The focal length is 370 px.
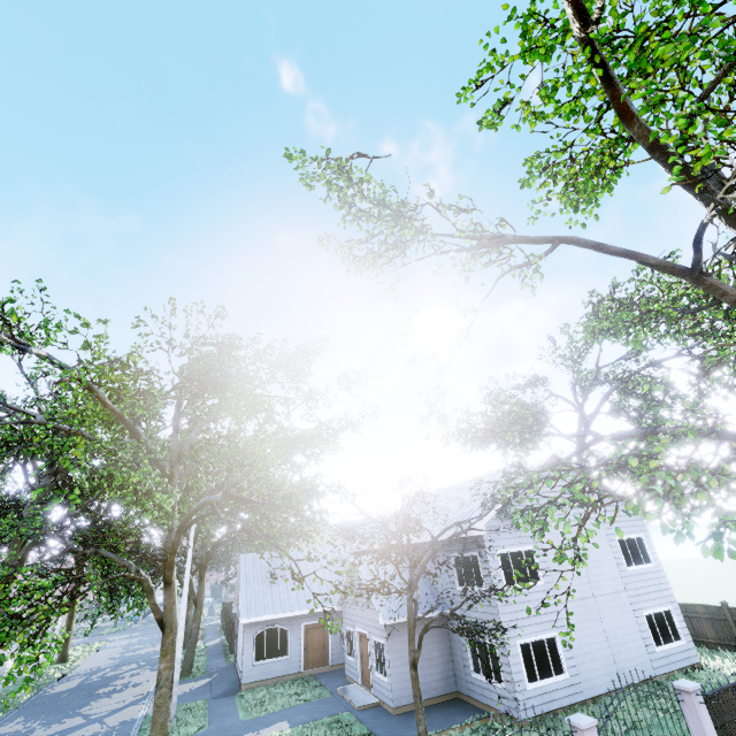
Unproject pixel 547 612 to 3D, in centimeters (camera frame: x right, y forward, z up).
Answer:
(707, 1445, -960)

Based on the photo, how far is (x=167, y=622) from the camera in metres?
11.7

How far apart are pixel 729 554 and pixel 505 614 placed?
1193 cm

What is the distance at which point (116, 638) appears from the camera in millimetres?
42062

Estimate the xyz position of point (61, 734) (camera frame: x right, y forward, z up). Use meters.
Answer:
(-13.75, 16.52, -16.44)

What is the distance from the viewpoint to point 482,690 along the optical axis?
14156mm

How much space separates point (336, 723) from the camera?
45.9ft

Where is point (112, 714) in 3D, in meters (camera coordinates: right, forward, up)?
(-12.74, 18.33, -17.27)

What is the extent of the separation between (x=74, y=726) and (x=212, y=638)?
20234mm

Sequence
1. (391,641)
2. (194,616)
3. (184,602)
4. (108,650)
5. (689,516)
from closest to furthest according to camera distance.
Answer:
(689,516)
(391,641)
(184,602)
(194,616)
(108,650)

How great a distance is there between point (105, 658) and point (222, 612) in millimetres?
13514

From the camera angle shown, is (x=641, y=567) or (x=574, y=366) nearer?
(x=641, y=567)

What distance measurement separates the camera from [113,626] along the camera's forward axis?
53.4 metres

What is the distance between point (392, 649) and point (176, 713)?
11.0 meters

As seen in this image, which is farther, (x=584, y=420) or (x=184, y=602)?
(x=584, y=420)

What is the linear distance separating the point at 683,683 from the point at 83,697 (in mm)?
29817

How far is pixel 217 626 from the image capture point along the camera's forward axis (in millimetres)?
42406

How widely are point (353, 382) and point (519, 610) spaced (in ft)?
41.5

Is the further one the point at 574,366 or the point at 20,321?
the point at 574,366

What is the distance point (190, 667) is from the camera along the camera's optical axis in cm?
2361

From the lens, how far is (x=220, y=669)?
23.2 m

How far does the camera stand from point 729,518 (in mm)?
3811

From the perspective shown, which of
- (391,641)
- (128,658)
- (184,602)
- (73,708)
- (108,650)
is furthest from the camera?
(108,650)
